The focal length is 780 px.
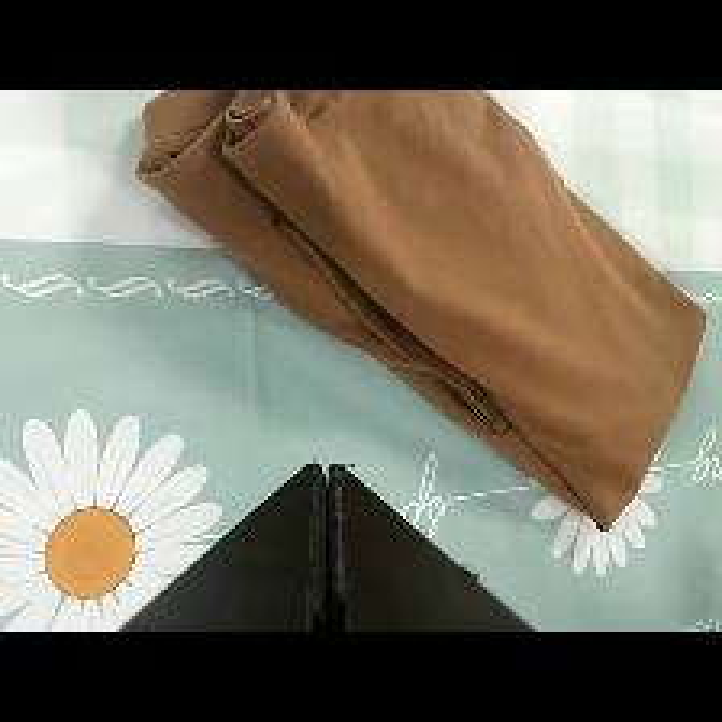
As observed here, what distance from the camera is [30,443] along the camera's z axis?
0.316 meters

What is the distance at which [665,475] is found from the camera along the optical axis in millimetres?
520

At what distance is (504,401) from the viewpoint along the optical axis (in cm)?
42.7

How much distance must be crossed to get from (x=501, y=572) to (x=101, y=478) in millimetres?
234

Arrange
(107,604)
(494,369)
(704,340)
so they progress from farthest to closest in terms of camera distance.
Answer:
(704,340), (494,369), (107,604)

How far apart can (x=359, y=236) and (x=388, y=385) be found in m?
0.083

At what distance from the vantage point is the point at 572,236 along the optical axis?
0.466 metres

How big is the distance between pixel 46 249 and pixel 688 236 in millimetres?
432

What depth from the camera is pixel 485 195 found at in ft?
1.415

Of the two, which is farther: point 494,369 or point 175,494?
point 494,369

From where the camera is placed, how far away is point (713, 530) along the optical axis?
543 millimetres

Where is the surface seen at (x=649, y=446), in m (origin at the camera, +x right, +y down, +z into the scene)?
(0.193, 0.045, 0.478)

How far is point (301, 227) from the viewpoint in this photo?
0.364m

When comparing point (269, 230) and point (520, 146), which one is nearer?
point (269, 230)

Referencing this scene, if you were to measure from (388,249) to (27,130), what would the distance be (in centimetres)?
17.0

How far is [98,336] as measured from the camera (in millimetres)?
332

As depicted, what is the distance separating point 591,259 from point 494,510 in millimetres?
165

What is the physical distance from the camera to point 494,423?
0.432m

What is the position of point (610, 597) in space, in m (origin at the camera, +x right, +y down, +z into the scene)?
(0.173, 0.141, 0.486)

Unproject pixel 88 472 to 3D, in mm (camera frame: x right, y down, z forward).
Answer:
(-105, 42, 327)

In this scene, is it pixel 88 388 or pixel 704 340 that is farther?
pixel 704 340

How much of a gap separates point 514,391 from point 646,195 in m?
0.200

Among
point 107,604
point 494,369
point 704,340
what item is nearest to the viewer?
point 107,604
